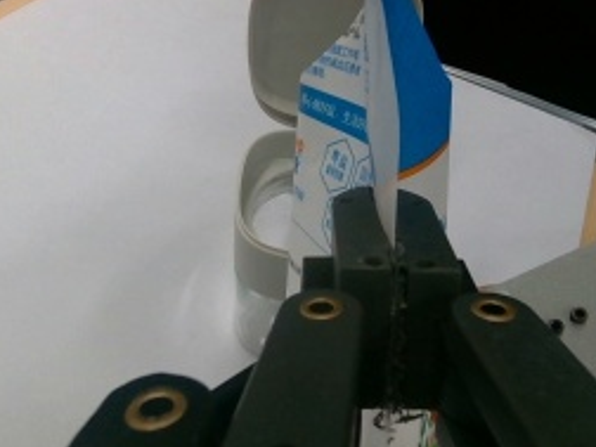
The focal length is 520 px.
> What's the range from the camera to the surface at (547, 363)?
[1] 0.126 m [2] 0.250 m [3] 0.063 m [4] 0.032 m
[3]
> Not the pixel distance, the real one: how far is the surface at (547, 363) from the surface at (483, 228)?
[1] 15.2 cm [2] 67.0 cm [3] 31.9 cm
[3]
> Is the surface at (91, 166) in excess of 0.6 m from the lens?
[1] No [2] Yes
[1]
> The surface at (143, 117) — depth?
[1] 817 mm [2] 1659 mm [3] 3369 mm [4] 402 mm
[4]
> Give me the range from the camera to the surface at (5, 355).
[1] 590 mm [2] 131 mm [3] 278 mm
[3]
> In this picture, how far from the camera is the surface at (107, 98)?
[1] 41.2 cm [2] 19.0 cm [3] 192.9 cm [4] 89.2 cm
[1]
